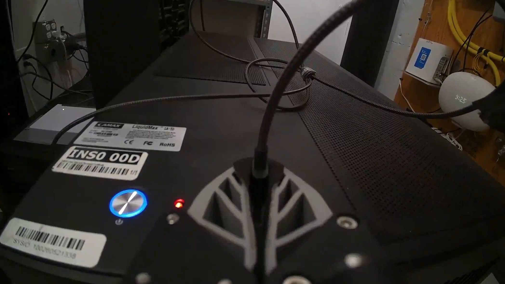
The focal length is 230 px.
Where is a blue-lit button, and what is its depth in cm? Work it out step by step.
Pixel: (127, 203)
Endpoints: (109, 209), (146, 198)
Apparent size = √((146 − 109)² + (209 − 198)²) = 39 px
Actual size ≈ 1.8 cm
Depth = focal length × actual size ÷ apparent size = 230 × 1.8 ÷ 39 = 10.6 cm
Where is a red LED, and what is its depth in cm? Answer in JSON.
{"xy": [180, 203], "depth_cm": 11.2}
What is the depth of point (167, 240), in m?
0.072
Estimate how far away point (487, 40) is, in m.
0.810
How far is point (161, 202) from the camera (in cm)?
11.1
